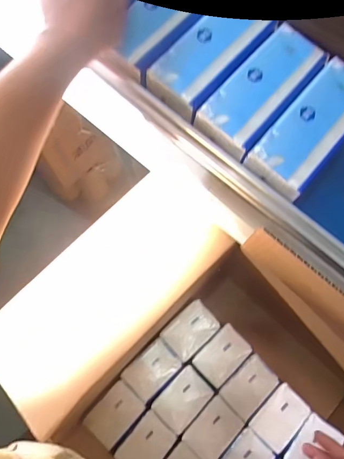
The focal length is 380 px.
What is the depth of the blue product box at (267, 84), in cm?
37.7
